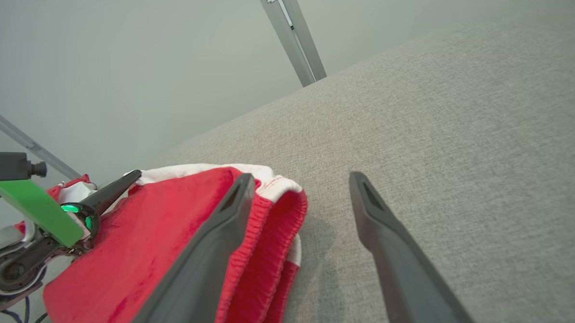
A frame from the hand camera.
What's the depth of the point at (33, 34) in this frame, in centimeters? About 60.5cm.
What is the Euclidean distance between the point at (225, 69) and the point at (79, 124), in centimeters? About 56.9cm.
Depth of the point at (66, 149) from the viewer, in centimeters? About 87.6cm.
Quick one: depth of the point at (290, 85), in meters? About 0.669m.
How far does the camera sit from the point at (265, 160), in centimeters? About 25.2cm.
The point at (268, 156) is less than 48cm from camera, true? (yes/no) Yes.
